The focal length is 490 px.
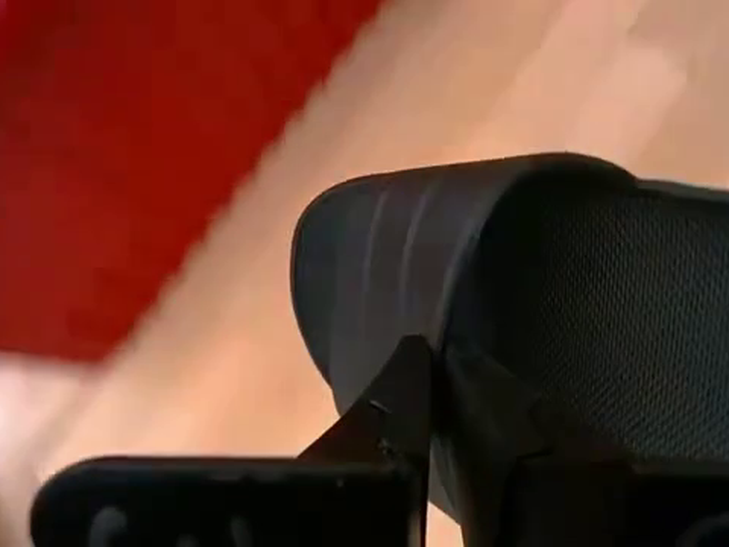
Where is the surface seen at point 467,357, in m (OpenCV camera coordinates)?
(0.019, 0.016, 0.091)

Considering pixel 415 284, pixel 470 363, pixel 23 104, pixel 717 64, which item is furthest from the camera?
pixel 717 64

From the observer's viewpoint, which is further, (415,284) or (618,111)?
(618,111)

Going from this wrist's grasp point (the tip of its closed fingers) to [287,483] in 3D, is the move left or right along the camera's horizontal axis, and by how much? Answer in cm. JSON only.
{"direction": "left", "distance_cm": 1.8}

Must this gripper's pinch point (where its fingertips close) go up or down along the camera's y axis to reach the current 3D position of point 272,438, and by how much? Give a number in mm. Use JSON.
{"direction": "down", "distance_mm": 81}

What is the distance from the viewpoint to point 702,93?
0.274m

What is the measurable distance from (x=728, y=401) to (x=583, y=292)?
4.9 cm

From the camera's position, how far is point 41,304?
0.318 metres

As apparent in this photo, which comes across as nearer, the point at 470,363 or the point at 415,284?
the point at 470,363

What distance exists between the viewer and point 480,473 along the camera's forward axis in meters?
0.064

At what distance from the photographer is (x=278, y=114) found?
0.369 m

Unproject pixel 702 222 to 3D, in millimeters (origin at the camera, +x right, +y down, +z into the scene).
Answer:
(101, -15, 144)

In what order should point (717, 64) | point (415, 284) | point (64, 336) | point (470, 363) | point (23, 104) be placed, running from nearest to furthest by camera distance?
1. point (470, 363)
2. point (415, 284)
3. point (23, 104)
4. point (717, 64)
5. point (64, 336)

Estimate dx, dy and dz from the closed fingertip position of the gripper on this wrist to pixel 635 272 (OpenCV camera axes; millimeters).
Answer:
(69, -20, 37)

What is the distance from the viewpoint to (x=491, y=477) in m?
0.060

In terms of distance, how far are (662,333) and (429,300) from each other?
7.9 centimetres

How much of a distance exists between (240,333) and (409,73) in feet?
0.719

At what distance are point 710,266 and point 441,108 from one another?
22.8 cm

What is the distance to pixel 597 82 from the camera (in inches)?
11.78

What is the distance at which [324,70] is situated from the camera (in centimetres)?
37.8

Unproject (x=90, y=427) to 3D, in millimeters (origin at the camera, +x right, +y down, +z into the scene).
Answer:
(-197, 111, 354)

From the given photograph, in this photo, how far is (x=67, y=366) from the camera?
381mm

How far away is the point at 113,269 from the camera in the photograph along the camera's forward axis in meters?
0.340

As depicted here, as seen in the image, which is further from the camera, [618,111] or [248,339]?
[248,339]

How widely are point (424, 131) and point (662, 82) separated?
0.145 metres

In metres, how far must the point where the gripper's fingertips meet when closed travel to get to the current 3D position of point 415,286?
0.023

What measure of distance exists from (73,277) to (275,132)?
6.79 inches
